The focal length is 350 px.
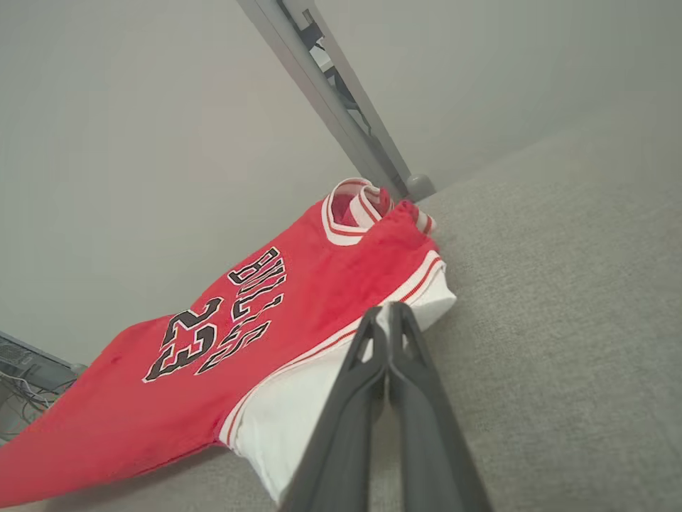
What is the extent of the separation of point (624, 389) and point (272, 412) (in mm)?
145

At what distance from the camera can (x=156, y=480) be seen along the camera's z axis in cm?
23.3

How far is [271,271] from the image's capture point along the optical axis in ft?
1.126

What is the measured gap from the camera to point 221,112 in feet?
1.723

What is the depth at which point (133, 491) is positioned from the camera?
23.9 centimetres

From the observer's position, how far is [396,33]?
1.457 feet

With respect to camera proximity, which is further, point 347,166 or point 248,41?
point 347,166

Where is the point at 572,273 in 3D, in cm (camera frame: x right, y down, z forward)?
(11.1, 0.8, 15.6)

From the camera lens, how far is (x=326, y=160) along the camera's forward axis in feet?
1.820

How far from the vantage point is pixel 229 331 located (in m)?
0.301

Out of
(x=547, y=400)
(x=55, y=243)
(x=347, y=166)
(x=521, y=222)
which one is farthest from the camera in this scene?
(x=55, y=243)

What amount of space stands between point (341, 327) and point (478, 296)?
0.080 meters

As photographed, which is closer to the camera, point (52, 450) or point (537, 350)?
point (537, 350)

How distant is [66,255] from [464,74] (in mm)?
774

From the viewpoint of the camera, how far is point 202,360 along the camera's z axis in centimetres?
28.3

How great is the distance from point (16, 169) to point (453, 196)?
2.290 ft

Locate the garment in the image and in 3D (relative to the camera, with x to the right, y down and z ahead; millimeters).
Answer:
(177, 370), at (-133, 93, 294)

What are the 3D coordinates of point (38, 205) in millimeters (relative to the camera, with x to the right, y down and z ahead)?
(-516, -84, 654)
